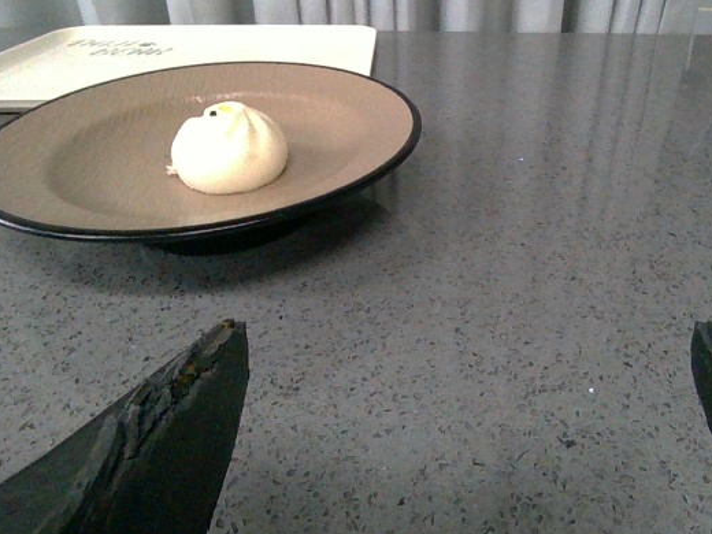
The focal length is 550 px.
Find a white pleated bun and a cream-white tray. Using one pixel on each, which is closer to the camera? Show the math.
White pleated bun: at (229, 148), depth ≈ 26.5 cm
Cream-white tray: at (58, 65), depth ≈ 55.7 cm
Compare the depths: 26.5 < 55.7
Answer: white pleated bun
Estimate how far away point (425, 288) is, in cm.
24.8
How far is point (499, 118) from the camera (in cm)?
44.0
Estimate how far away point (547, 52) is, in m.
0.64
